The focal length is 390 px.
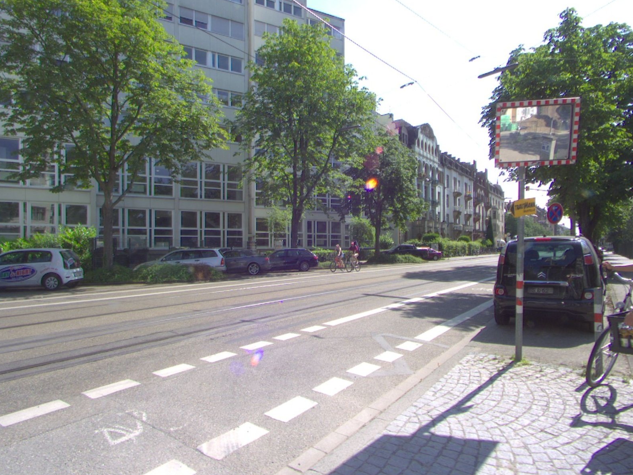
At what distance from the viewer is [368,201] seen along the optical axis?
114 feet

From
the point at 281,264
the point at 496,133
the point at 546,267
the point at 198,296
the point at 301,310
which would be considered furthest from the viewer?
the point at 281,264

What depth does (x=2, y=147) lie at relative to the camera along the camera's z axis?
81.3 ft

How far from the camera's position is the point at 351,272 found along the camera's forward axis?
916 inches

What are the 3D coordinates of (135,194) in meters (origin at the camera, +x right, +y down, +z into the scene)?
(-13.19, -3.00, 28.46)

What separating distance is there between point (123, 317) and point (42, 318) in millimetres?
1565

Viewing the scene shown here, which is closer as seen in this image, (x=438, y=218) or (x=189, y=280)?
(x=189, y=280)

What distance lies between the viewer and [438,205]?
69451 millimetres

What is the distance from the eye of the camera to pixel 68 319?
24.7 ft

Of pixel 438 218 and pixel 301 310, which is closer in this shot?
pixel 301 310

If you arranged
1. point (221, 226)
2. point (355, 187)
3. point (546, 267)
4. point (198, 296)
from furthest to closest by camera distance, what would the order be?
point (355, 187)
point (221, 226)
point (198, 296)
point (546, 267)

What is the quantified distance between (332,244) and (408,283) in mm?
28403

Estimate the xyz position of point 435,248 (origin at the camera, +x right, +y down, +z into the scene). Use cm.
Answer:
(1572, 140, 5203)

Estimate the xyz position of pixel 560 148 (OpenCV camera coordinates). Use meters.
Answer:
(5.01, -1.76, 8.18)

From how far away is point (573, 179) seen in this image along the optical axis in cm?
1365

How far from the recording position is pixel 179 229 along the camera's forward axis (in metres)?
29.9

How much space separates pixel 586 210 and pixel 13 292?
33241mm

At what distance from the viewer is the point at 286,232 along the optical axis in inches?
1507

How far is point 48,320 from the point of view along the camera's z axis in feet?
24.7

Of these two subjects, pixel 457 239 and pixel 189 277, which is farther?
pixel 457 239

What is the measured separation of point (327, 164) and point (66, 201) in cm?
1704

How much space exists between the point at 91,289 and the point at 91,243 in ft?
27.3

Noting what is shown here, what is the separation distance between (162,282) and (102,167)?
623 cm
